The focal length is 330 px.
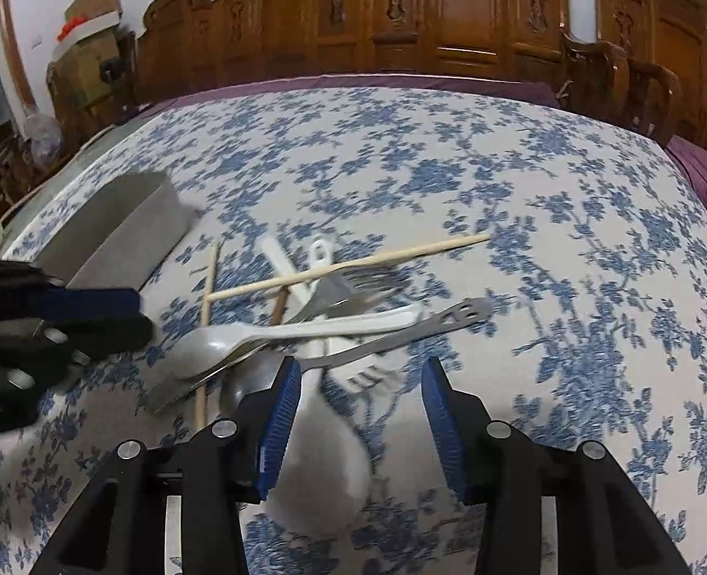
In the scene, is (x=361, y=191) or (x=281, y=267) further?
(x=361, y=191)

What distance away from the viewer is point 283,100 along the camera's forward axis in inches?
19.89

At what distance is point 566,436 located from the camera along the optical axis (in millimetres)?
126

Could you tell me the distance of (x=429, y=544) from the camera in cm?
10.7

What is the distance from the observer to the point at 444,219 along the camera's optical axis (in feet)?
0.78

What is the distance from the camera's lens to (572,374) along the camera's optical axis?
14.6 cm

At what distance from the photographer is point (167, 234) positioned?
25.0 centimetres

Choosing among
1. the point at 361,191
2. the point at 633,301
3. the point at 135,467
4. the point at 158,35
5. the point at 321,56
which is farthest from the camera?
the point at 158,35

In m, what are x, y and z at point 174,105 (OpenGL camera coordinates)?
(-0.838, 0.841, -1.206)

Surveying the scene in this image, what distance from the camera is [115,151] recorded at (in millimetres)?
535

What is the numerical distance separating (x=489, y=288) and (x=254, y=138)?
1.172ft

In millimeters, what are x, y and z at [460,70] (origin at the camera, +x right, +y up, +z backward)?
(354, 722, -888)

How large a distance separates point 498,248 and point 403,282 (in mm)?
75

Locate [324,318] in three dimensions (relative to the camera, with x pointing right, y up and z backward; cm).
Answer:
(-1.7, -1.8, -18.9)

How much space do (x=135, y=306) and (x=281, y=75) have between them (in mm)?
1332

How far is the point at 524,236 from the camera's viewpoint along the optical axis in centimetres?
21.9

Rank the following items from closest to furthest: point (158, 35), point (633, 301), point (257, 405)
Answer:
1. point (257, 405)
2. point (633, 301)
3. point (158, 35)

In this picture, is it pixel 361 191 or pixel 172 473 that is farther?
pixel 361 191

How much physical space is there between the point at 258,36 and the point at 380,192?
131.3cm

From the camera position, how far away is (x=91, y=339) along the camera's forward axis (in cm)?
10.3

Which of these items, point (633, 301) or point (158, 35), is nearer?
point (633, 301)

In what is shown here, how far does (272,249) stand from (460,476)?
0.641ft

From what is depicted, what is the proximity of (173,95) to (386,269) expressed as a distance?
5.948 ft
